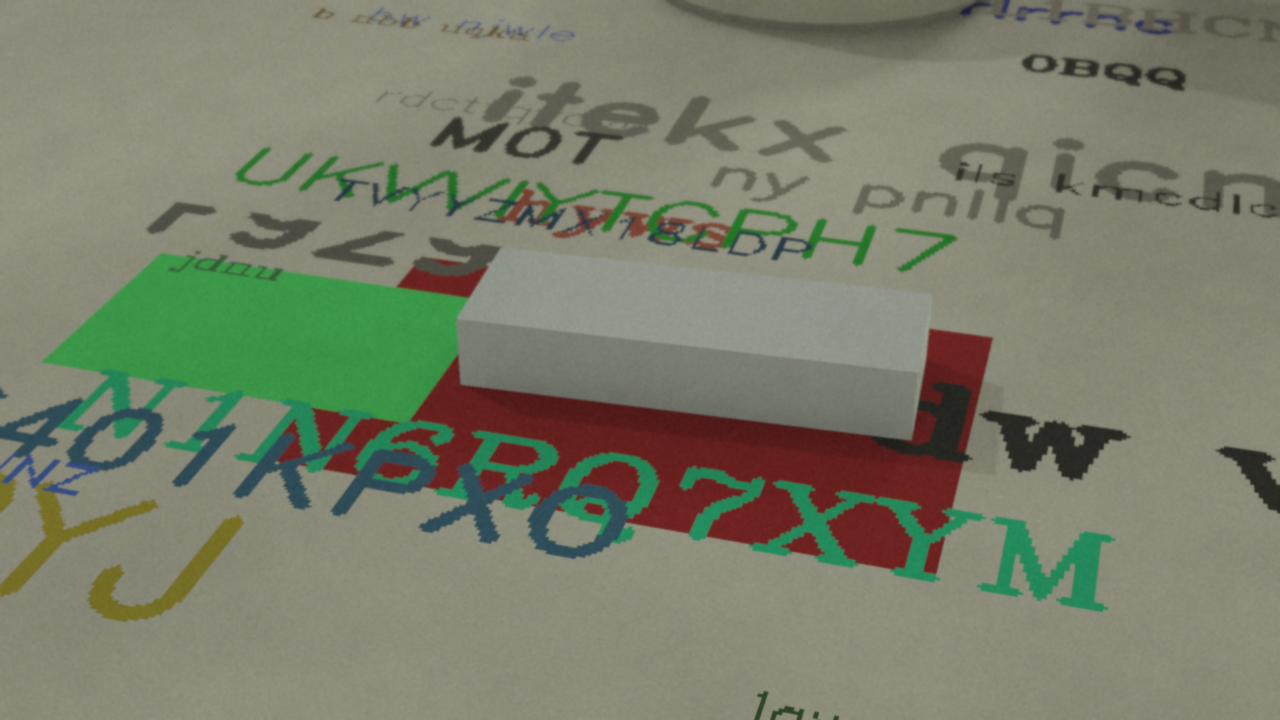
What's the depth to the block located at (698, 341)? A rough figure will do.
0.33 m

What's the depth to the spot at pixel (1040, 462)? A rough figure will do.
0.32 m

What's the depth to the spot at pixel (592, 385)? A rough figure will do.
0.34 m

What's the depth to the spot at pixel (391, 200)? A rough figure will do.
0.41 m

What's the depth to the spot at pixel (676, 256)? A rough figure will do.
0.39 m

What's the depth to the spot at pixel (809, 0)? A rough figure will do.
0.49 m

Find the depth of the spot at pixel (641, 266). A rough figure will do.
0.35 m

